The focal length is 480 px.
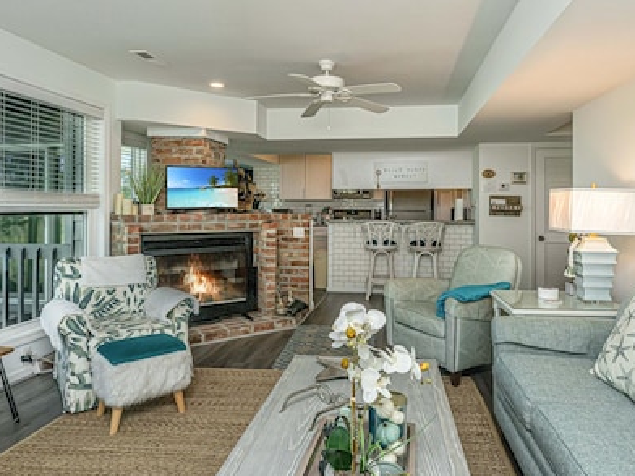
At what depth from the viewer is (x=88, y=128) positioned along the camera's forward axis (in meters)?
4.09

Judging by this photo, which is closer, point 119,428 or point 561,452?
point 561,452

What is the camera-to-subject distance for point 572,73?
9.17 feet

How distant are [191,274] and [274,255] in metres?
0.86

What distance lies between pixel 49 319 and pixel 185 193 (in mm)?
2049

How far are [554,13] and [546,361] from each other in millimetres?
1557

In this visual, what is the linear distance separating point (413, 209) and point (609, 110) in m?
4.32

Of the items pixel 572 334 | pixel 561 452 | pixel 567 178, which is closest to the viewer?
pixel 561 452

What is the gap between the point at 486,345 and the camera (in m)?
3.35

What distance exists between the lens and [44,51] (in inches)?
134

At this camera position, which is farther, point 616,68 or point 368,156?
point 368,156

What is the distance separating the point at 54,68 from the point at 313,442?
3.39m

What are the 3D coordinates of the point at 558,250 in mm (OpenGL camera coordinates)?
(2987, -137, -6034)

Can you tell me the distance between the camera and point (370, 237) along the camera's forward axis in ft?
20.4

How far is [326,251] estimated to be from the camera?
7.09 meters

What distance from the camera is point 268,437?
5.47 ft

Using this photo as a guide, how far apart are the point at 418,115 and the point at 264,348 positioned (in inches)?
119

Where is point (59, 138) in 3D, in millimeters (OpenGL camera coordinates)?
(-2073, 803, -3734)

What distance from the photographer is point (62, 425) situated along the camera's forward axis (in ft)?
8.64

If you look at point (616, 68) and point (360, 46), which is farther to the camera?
point (360, 46)

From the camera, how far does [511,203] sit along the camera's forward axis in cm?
603

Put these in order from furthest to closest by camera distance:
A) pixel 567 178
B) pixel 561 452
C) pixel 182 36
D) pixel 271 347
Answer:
pixel 567 178
pixel 271 347
pixel 182 36
pixel 561 452

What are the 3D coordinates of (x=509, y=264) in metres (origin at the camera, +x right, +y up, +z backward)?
(1.40, -0.19, -3.54)
